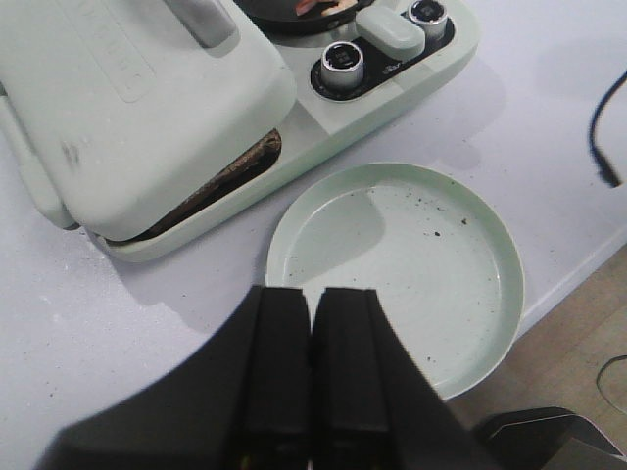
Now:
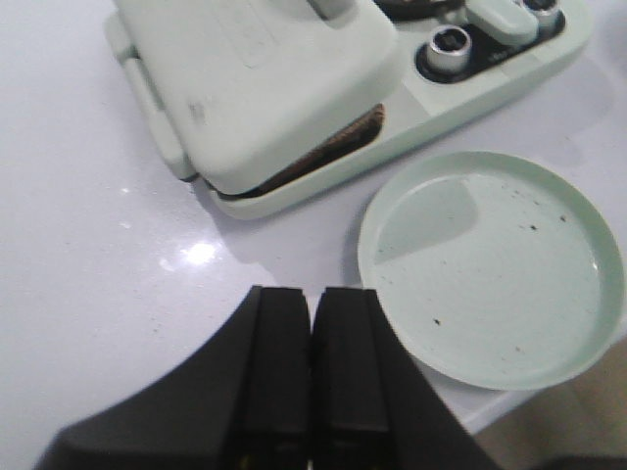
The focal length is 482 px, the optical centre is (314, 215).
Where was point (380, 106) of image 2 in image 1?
[274, 131]
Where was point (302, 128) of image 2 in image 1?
[190, 165]
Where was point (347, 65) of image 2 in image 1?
[231, 94]
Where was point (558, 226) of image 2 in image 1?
[460, 230]
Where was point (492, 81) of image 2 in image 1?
[385, 94]
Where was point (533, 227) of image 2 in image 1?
[437, 233]
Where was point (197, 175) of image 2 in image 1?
[78, 225]
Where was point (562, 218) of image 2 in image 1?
[463, 221]
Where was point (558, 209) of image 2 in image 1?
[459, 212]
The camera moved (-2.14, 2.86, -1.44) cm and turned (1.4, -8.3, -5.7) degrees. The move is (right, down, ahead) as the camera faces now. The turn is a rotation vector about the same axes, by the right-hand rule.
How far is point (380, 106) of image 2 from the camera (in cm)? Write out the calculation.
Match in image 1: (274, 131)
Lens distortion: small
Corrected for the turn = (274, 131) rotated by (-1.4, 8.3, 5.7) degrees = (352, 143)
Shift in y = 143 − 106 = 37 px
Pixels from centre = 143 − 215 = -72 px
Depth = (focal length × move down − pixels from centre × move ahead) / shift = (482 × 2.86 − (-72) × (-1.44)) / 37 = (1378.52 − 103.68) / 37 = 1274.84 / 37 = 34.5 cm
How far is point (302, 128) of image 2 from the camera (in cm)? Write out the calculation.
Match in image 1: (190, 165)
Lens distortion: small
Corrected for the turn = (190, 165) rotated by (-1.4, 8.3, 5.7) degrees = (267, 170)
Shift in y = 170 − 128 = 42 px
Pixels from centre = 170 − 215 = -45 px
Depth = (focal length × move down − pixels from centre × move ahead) / shift = (482 × 2.86 − (-45) × (-1.44)) / 42 = (1378.52 − 64.8) / 42 = 1313.72 / 42 = 31.3 cm
